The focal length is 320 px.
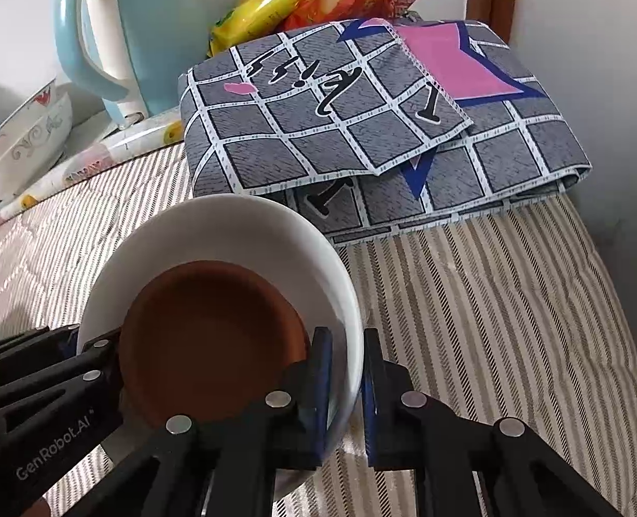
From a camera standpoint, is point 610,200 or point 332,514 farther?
point 610,200

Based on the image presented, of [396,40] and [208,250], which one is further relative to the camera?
[396,40]

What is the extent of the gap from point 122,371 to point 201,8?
34.4 centimetres

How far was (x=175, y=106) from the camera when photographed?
0.903 feet

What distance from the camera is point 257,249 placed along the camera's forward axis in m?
0.14

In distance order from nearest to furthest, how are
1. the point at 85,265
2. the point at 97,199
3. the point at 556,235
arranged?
the point at 556,235
the point at 85,265
the point at 97,199

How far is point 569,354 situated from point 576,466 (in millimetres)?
65

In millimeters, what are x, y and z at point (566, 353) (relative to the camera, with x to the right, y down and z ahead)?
(133, 53, 130)

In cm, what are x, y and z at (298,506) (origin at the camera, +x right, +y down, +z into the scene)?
(-1.2, 11.5, 11.6)

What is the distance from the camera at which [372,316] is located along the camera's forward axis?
0.526 feet

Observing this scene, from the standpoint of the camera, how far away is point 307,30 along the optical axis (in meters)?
0.20

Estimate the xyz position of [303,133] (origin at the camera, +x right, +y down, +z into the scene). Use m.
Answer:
(-0.010, -0.078, 0.189)

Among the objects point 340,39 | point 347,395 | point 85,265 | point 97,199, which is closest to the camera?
point 347,395

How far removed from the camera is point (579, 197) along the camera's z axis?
283 mm

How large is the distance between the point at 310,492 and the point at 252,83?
0.832ft

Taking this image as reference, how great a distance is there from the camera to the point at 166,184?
0.24m

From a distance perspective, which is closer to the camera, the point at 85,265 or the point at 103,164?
the point at 85,265

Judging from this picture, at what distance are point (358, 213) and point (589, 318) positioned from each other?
6.13 inches

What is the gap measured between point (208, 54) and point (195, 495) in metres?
0.35

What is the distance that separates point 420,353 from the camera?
14.6cm

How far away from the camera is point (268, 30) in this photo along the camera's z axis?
0.875ft

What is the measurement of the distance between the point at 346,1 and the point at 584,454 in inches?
12.98

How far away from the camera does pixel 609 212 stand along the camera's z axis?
0.23m
